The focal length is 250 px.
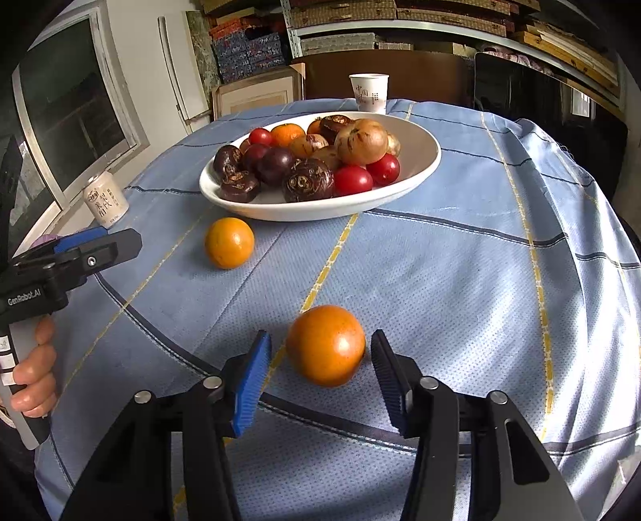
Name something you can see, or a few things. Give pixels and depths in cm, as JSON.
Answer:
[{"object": "white bowl", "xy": [420, 155], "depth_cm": 22.2}, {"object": "large orange fruit", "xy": [325, 344], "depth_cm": 9.9}, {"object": "blue checked tablecloth", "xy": [460, 280], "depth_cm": 14.7}]

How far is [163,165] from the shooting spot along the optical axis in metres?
0.41

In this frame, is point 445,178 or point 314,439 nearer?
point 314,439

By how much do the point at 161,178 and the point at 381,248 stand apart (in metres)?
0.42

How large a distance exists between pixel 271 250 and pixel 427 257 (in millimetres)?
117

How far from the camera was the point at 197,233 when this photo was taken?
8.80 inches

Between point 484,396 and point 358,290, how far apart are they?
10.2cm

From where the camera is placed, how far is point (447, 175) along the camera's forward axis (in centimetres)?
23.0

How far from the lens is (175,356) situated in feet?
0.46

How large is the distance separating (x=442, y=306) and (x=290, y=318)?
9.5 cm

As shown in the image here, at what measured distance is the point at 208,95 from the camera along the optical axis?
1.20 meters

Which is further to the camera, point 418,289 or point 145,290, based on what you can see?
point 145,290

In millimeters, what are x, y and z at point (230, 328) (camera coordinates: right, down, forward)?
(-59, 36, 150)

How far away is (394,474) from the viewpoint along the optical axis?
0.08m

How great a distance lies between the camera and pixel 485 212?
0.19 m

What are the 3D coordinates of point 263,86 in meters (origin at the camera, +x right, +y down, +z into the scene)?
(-0.331, -1.060, 1.074)

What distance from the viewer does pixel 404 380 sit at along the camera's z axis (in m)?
0.07

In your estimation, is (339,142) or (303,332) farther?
(339,142)
